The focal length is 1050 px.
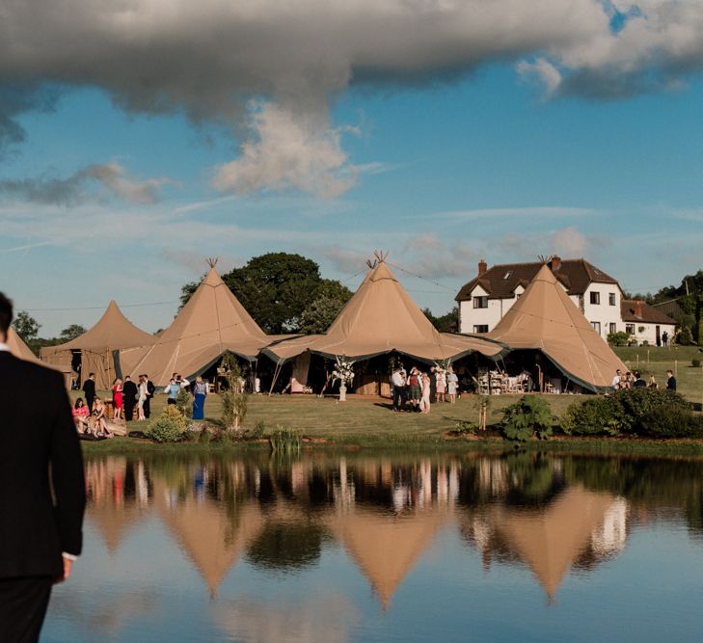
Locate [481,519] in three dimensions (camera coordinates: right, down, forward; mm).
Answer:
(1904, 2892, 15305)

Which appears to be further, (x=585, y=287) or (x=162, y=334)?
(x=585, y=287)

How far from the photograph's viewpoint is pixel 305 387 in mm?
44000

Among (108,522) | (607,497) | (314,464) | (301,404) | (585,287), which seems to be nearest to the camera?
(108,522)

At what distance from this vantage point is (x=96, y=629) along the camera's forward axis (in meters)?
9.22

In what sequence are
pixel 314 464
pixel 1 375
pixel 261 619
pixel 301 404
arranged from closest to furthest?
pixel 1 375 → pixel 261 619 → pixel 314 464 → pixel 301 404

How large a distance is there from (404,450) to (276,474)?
5.64 meters

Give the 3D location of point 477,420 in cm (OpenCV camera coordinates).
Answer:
(373, 293, 3088)

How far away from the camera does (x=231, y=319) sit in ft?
158

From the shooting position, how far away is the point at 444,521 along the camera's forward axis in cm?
1513

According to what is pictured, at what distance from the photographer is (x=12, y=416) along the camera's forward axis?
4.21 metres

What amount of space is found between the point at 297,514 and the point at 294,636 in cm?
680

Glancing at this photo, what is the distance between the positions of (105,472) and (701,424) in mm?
14413

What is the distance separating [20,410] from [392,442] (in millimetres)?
22813

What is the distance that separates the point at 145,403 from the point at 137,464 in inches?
356

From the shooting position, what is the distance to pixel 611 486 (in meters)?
19.1

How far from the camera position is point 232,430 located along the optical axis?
87.3 ft

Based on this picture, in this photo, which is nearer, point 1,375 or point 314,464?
point 1,375

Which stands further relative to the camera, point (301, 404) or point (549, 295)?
point (549, 295)

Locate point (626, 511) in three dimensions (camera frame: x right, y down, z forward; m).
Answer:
(4.25, 2.94, 16.17)

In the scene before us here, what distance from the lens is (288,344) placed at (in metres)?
43.4

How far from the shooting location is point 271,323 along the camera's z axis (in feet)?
258

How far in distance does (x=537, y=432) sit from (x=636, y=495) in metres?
9.13
